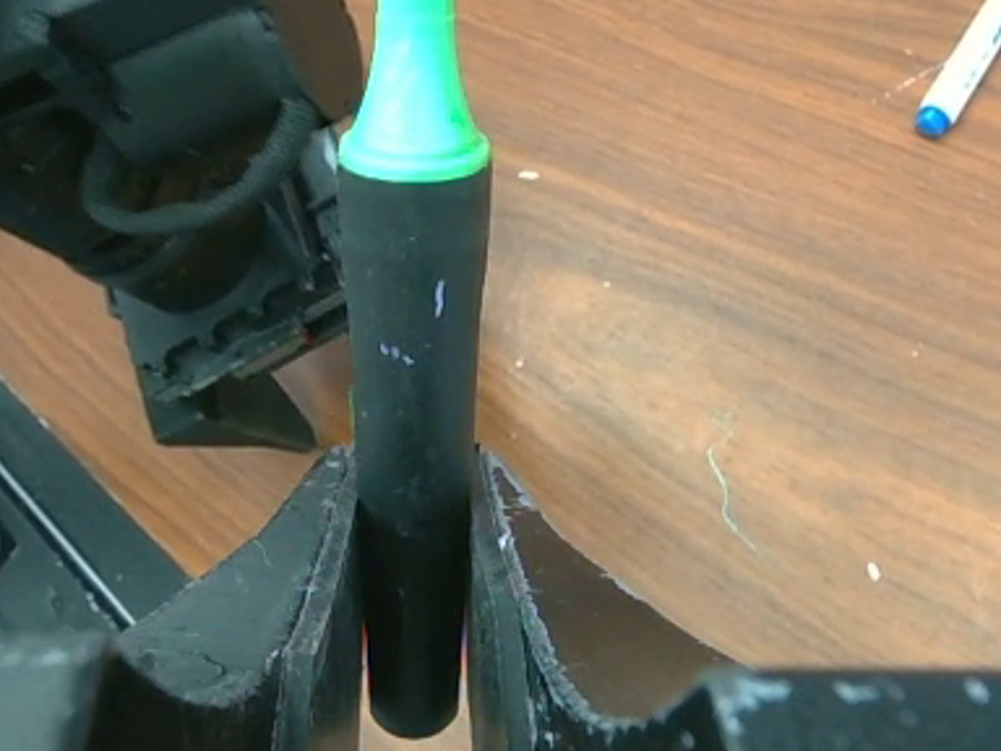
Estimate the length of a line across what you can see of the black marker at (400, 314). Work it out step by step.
True span ~ 1.4 cm
Edge pixels: (348, 314), (480, 314)
Apparent span = 480 - 348 = 132 px
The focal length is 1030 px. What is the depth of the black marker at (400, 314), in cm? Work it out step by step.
Depth = focal length * true span / apparent span = 1030 * 1.4 / 132 = 10.9 cm
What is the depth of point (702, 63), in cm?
43.5
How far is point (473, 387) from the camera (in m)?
0.115
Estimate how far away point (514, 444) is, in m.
0.403
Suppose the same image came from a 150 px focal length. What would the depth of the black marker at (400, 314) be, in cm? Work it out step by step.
Depth = focal length * true span / apparent span = 150 * 1.4 / 132 = 1.6 cm
